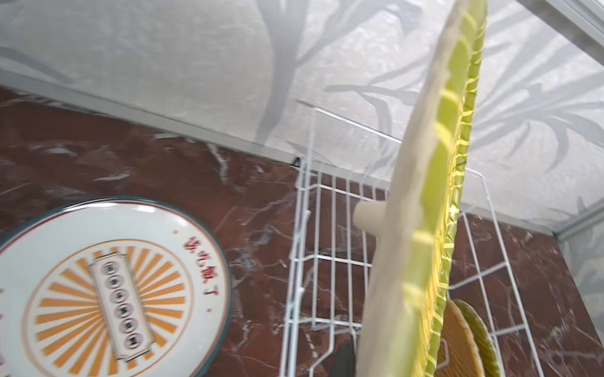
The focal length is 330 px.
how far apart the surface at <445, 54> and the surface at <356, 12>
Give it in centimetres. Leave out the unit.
36.5
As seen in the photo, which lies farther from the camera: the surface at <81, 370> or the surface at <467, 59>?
surface at <81, 370>
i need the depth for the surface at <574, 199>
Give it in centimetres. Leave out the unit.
69.5
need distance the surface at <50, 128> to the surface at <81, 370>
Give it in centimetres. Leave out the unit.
26.7
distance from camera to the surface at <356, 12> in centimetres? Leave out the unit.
39.2
